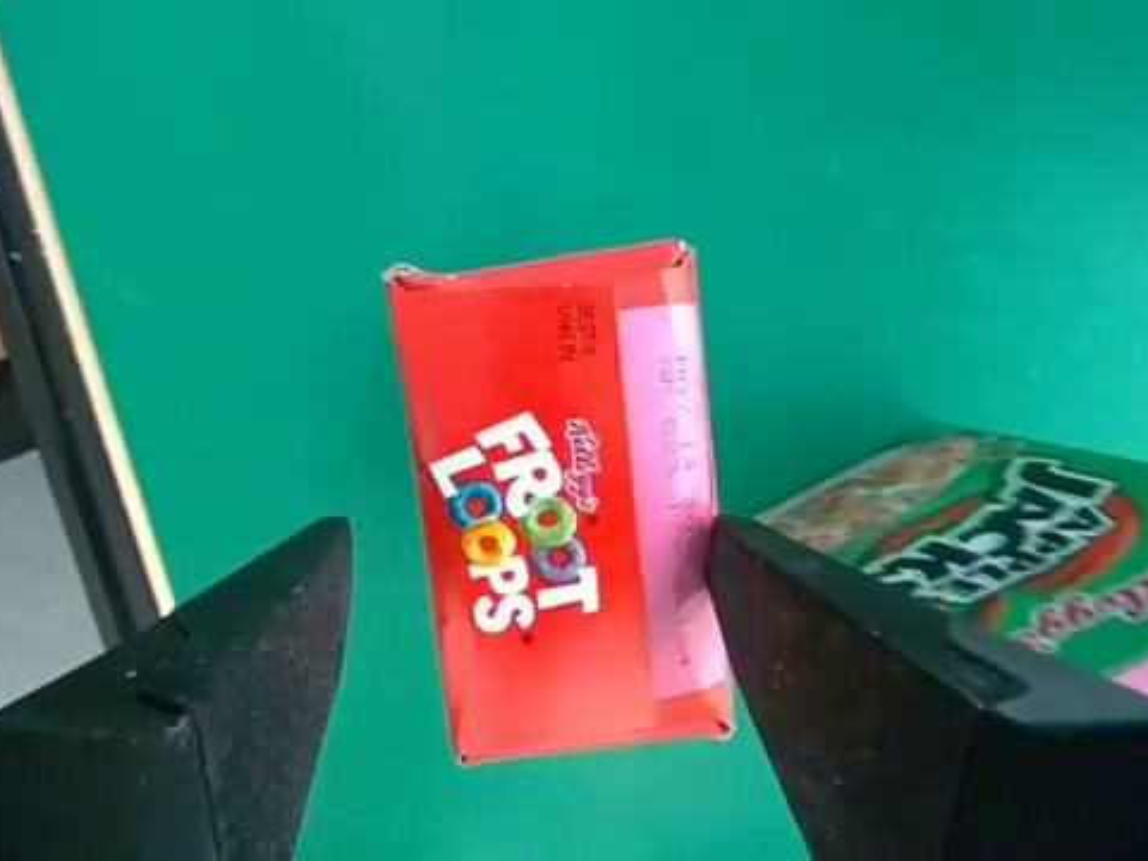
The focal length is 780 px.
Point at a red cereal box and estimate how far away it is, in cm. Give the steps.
Position in the image: (553, 345)
Edges: (539, 262), (589, 747)
Apparent size = sqrt((589 - 539)^2 + (747 - 262)^2) = 488 px
Real size: about 6.7 cm
Distance = focal length * real size / apparent size = 780 * 6.7 / 488 = 10.7 cm
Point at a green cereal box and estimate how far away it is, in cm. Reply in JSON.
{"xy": [1072, 546], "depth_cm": 13.9}
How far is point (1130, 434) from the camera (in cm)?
22.0
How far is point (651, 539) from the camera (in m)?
0.10
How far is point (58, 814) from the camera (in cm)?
4.3
